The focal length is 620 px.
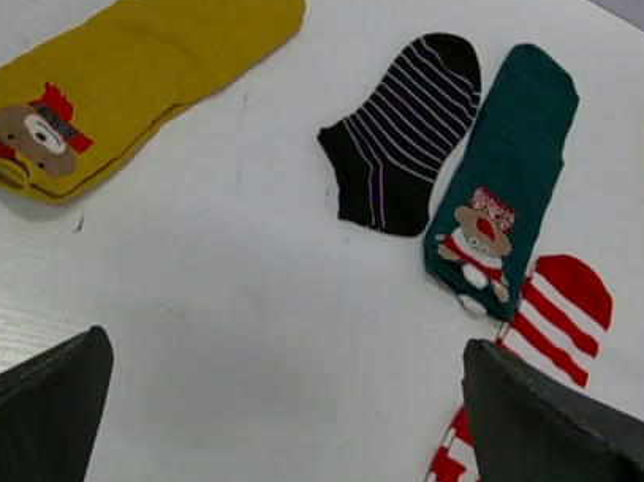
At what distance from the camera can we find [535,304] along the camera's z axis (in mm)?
477

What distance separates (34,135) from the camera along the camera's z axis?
354mm

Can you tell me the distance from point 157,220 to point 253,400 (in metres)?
0.13

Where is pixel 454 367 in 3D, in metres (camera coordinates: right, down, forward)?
(0.095, 0.090, 0.439)

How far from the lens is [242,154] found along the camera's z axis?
42.1 cm

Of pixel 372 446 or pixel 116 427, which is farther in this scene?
pixel 372 446

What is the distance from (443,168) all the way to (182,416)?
0.28m

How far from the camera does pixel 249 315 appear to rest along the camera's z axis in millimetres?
387

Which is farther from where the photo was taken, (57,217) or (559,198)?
(559,198)

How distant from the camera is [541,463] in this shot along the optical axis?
98mm

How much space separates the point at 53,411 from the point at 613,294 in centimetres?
51.1

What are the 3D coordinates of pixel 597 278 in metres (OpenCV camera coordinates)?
(0.227, 0.032, 0.512)

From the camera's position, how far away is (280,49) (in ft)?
1.51

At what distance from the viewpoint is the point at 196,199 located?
39.7cm

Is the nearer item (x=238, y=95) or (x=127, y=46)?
(x=127, y=46)

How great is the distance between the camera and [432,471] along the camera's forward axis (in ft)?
1.32

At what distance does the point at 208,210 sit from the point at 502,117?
0.27m

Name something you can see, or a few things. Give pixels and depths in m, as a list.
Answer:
- Santa sock (553, 323): 0.479 m
